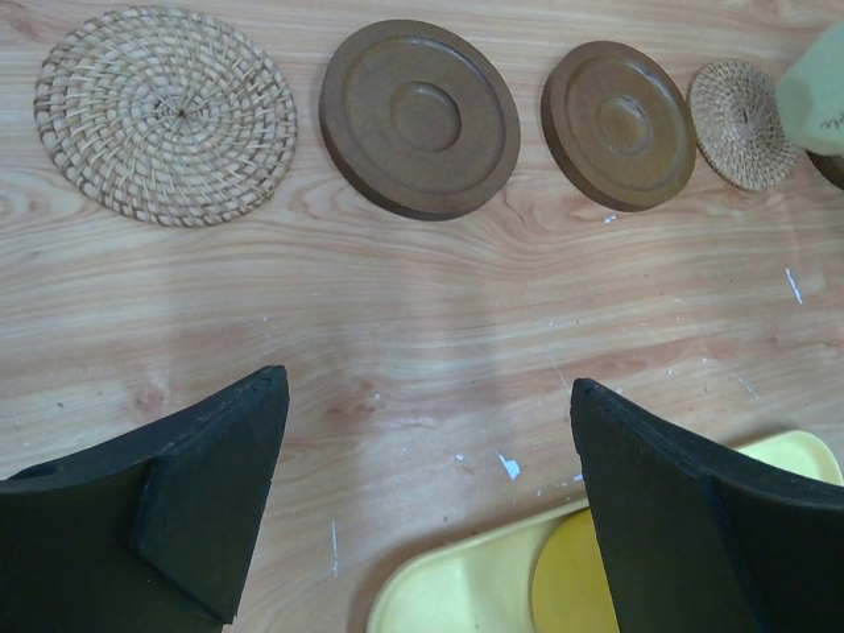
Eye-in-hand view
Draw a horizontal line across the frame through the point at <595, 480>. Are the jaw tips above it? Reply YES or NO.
YES

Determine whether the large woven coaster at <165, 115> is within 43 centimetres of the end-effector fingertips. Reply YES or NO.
YES

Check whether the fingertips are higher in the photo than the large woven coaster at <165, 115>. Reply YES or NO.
NO

